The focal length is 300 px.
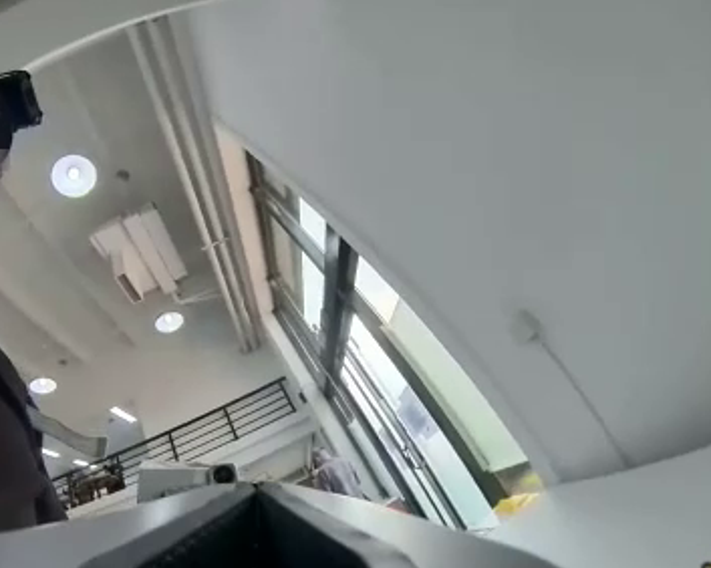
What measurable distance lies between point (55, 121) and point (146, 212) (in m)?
1.799

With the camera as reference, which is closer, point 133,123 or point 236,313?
point 133,123

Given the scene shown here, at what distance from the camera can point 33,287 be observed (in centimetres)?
322.9

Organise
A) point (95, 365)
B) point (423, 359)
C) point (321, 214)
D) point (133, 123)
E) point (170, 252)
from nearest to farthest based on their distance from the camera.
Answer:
point (321, 214) → point (423, 359) → point (133, 123) → point (170, 252) → point (95, 365)

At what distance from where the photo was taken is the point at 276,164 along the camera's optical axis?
2.150m

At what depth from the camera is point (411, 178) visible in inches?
47.47

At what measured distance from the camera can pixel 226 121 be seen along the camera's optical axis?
2673 millimetres

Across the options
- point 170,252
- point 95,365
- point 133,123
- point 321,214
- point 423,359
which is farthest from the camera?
point 95,365

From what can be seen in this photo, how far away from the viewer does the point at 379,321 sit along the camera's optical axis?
252.4cm

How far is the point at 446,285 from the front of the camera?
4.194ft

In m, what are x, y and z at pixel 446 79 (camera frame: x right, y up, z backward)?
(0.302, 0.610, -0.886)

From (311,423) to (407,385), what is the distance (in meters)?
3.292

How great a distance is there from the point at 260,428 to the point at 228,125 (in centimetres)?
466.9

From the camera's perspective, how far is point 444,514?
7.991ft

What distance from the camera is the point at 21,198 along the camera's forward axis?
8.479ft

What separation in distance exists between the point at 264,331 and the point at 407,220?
4.625 metres

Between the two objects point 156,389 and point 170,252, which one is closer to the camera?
point 170,252

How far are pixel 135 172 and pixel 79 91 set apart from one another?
4.491 feet

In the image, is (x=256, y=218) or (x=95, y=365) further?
(x=95, y=365)

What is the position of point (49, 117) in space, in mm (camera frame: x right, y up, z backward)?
(-3622, 2403, -2422)

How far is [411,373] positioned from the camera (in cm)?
226.1

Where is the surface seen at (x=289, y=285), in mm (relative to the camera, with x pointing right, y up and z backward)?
(-1019, -3, -4701)

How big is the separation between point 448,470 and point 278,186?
336.3cm
